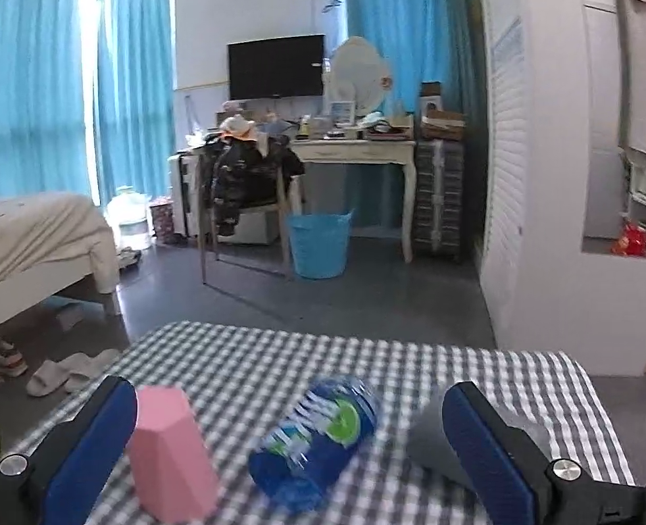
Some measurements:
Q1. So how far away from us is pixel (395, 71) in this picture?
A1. 245.1 centimetres

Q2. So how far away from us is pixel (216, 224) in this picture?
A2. 182.0 centimetres

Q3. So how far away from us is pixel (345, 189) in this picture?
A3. 274.6 centimetres

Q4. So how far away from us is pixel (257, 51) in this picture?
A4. 258.3 centimetres

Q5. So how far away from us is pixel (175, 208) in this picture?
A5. 277.7 centimetres

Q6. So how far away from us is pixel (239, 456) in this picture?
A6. 32.2 centimetres

